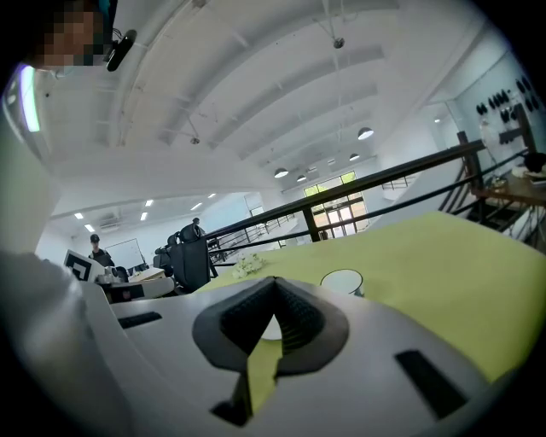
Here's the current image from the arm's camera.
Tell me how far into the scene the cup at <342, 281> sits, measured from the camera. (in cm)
19.7 cm
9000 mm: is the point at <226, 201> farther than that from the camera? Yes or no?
no
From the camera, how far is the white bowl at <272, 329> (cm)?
23.7 cm
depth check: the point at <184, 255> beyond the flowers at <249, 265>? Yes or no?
yes
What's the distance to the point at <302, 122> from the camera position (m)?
3.569 m
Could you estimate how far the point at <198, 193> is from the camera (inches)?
126.1 in
